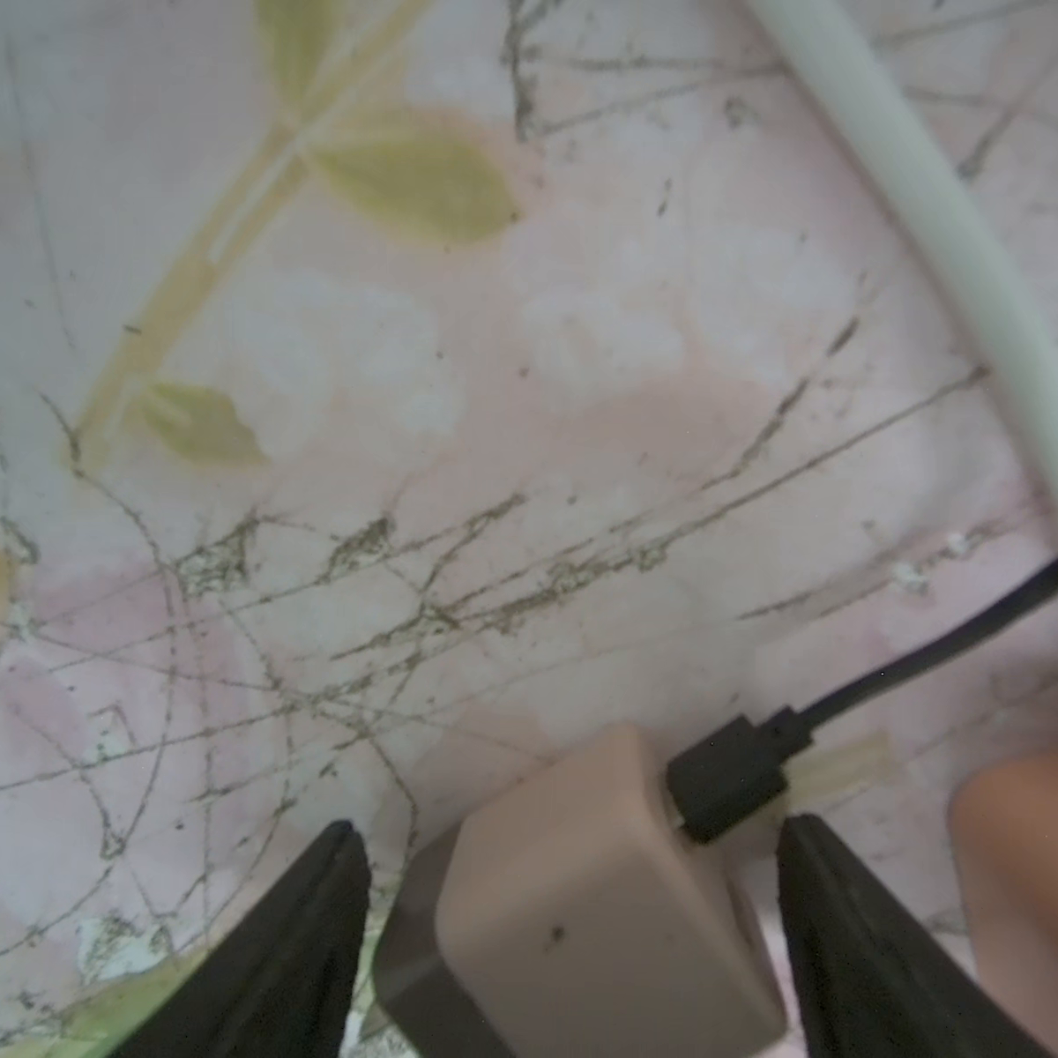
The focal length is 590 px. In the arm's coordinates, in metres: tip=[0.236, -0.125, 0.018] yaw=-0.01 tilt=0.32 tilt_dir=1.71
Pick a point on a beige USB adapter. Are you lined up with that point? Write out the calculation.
Beige USB adapter: pixel (590, 917)
Where the gripper would land: (573, 851)
Gap right in the picture ≈ 0.003 m
Gap up in the picture ≈ 0.003 m
Picture right, in the arm's axes = (cos(yaw), sin(yaw)) = (cos(-0.01), sin(-0.01)) = (1.000, -0.010)
Picture up, in the arm's axes = (-sin(yaw), cos(yaw)) = (0.010, 1.000)
Move = gap right * picture right + gap up * picture up = 0.003 * (1.000, -0.010) + 0.003 * (0.010, 1.000) = (0.003, 0.003) m
New position = tip + move = (0.236, -0.125) + (0.003, 0.003) = (0.239, -0.122) m
Length of the move = sqrt(0.003^2 + 0.003^2) = 0.004 m
Lined up (within 0.02 m)? 0.004 < 0.02, so yes
